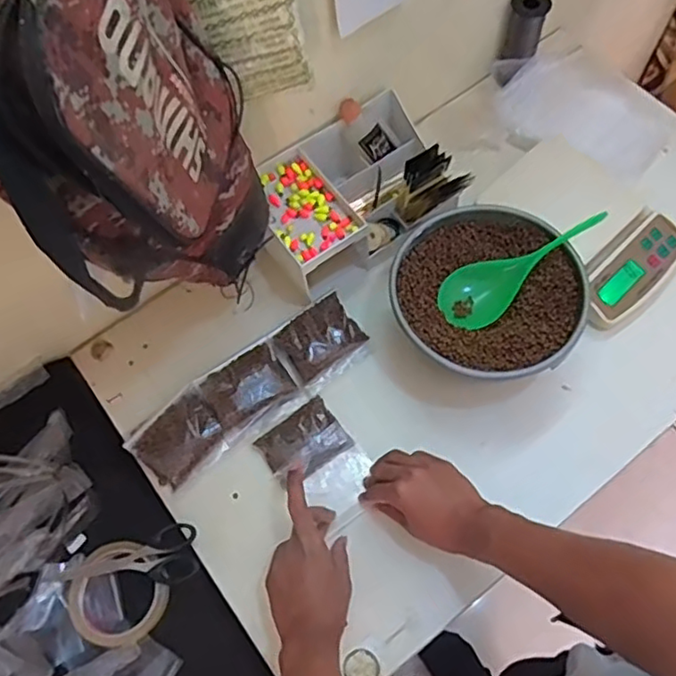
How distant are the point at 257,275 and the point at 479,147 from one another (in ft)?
1.133

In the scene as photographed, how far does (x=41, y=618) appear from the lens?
2.022ft

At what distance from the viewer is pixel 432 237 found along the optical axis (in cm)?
69.0

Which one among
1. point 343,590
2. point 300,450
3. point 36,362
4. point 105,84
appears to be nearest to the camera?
point 105,84

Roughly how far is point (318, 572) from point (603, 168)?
1.986ft

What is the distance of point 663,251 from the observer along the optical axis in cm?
73.2

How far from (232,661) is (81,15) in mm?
546

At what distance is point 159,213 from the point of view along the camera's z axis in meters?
0.424

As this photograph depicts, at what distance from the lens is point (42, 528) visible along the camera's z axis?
0.634 m

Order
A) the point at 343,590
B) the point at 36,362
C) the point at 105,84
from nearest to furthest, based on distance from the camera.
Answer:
the point at 105,84 → the point at 343,590 → the point at 36,362

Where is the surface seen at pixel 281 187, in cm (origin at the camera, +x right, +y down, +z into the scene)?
(-6.6, -17.5, 73.2)

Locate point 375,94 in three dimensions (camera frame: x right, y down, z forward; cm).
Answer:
(4.5, -29.8, 77.2)

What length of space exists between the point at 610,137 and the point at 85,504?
2.485ft

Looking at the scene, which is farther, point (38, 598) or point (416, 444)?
point (416, 444)

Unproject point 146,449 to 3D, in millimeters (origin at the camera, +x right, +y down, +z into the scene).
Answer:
(-205, 120, 673)

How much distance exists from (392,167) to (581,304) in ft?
0.980

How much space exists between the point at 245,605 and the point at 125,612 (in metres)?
0.117

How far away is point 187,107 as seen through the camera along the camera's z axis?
0.432 metres

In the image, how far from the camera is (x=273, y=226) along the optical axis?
0.698 m

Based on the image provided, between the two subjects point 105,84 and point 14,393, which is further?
point 14,393

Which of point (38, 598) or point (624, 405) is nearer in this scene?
point (38, 598)

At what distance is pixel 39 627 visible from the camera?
61.4 cm

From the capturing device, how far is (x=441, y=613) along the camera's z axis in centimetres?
61.4
